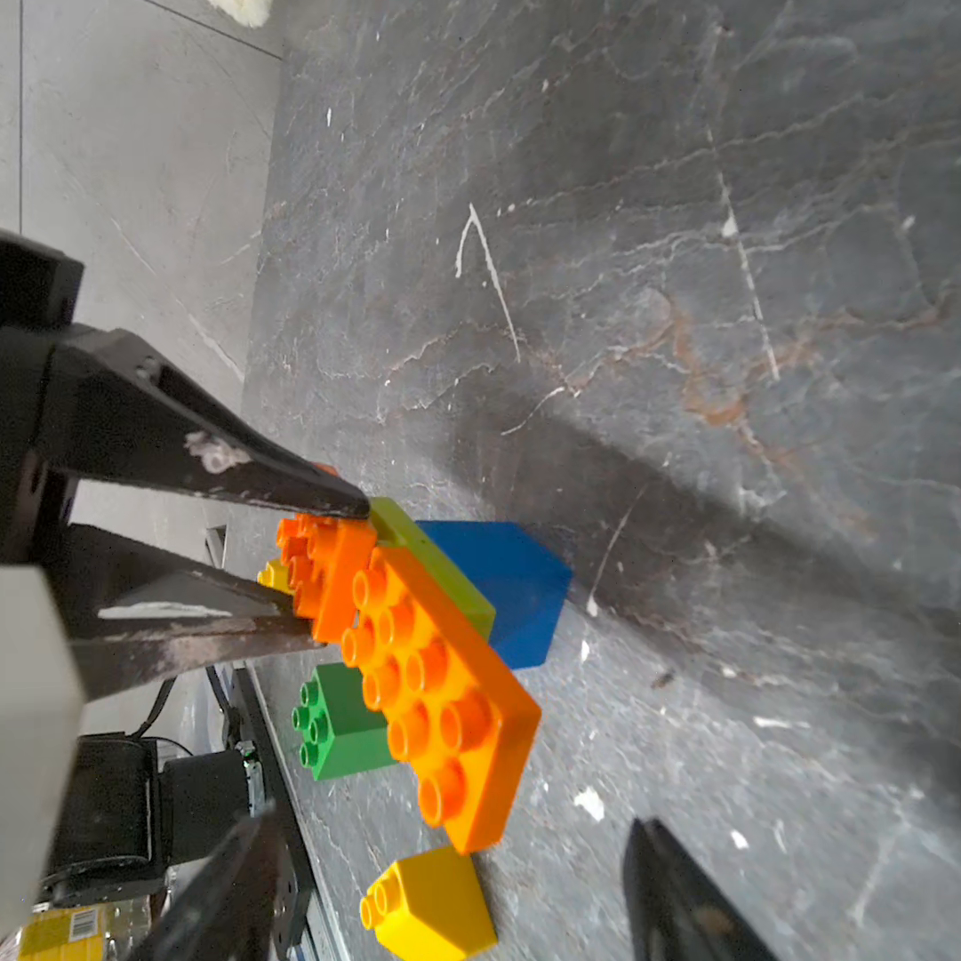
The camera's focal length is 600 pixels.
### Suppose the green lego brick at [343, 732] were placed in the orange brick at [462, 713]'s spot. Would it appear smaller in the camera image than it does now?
no

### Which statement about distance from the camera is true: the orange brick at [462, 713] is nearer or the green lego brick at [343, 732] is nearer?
the orange brick is nearer

